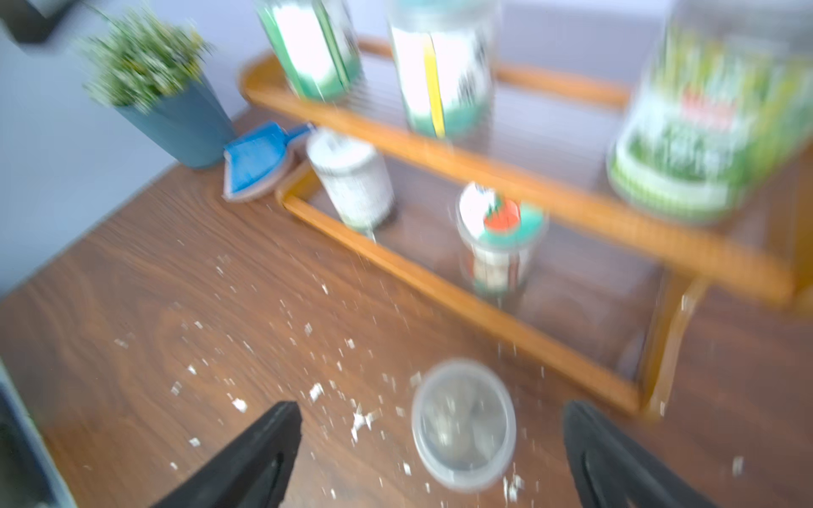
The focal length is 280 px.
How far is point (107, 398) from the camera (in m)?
0.324
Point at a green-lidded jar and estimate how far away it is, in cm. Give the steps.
Pixel: (309, 27)
Endpoints: (277, 56), (354, 33)
Apparent size = √((354 - 277)² + (56 - 33)²) = 80 px
Physical size ≈ 7.5 cm
Distance from the camera = focal length × physical size / apparent size = 280 × 7.5 / 80 = 26.2 cm
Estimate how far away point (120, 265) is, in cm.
42.7
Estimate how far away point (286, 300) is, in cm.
36.5
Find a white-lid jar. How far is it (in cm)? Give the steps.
Pixel: (348, 163)
Endpoints: (325, 190), (383, 158)
Apparent size = √((383 - 325)² + (190 - 158)²) = 66 px
Physical size ≈ 7.8 cm
Distance from the camera = focal length × physical size / apparent size = 280 × 7.8 / 66 = 33.1 cm
